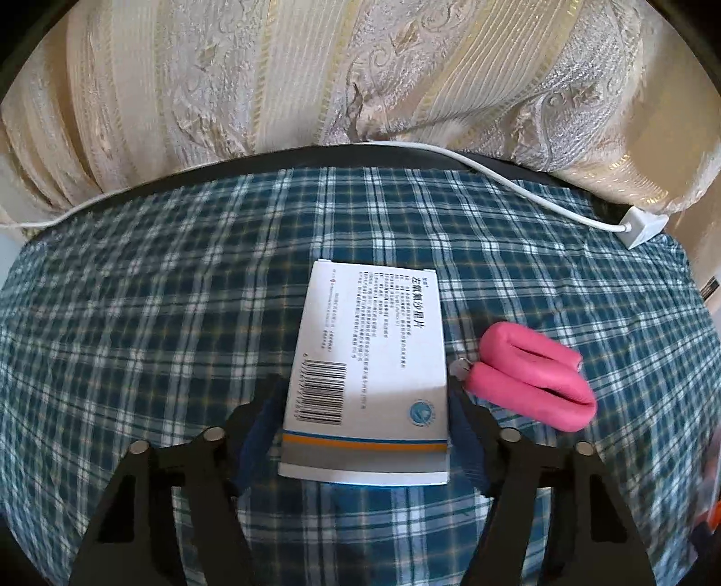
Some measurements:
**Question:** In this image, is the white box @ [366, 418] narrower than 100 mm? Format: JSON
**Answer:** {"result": true}

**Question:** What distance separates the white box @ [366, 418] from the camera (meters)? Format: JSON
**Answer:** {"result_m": 0.097}

